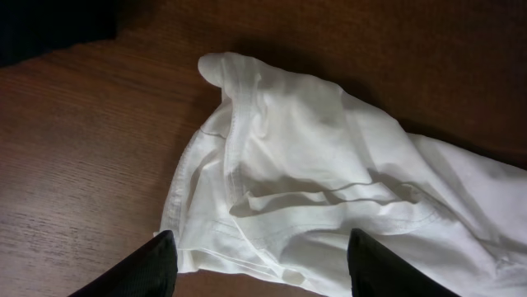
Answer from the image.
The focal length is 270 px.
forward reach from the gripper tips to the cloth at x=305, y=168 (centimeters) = 8.5
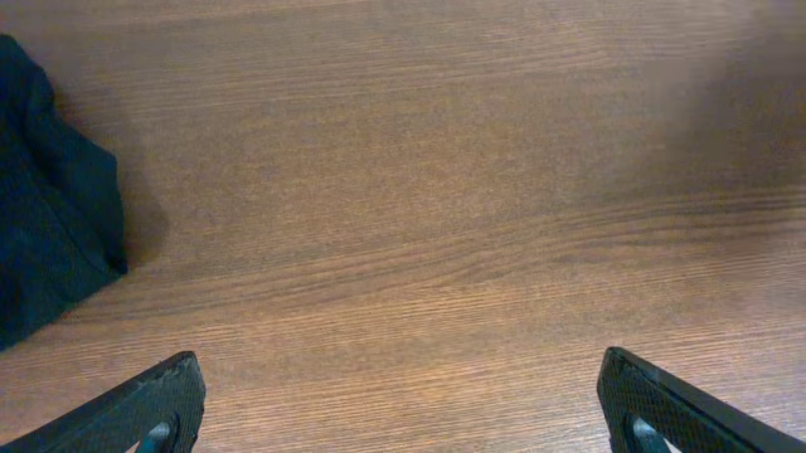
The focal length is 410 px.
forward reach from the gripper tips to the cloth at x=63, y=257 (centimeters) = 15.1
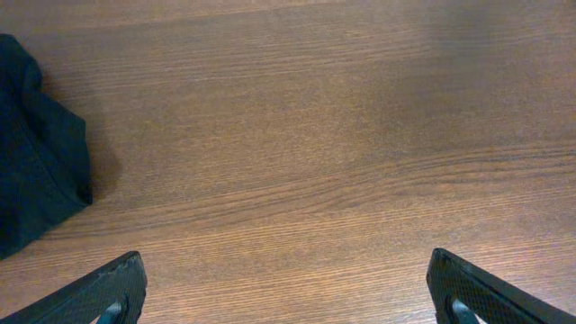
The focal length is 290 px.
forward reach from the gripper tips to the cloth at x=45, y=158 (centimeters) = 16.9
